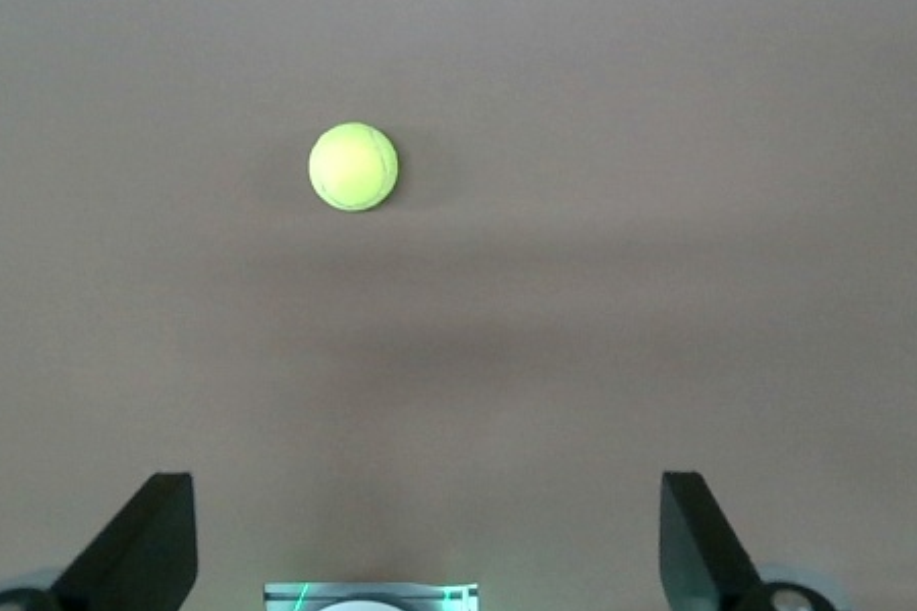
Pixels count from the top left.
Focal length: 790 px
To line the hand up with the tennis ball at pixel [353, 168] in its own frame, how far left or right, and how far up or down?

Left 8.5 cm and up 4.2 cm

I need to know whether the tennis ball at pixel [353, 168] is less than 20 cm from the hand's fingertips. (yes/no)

No

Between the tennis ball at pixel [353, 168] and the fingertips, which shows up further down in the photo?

The fingertips

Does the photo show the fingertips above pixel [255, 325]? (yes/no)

No

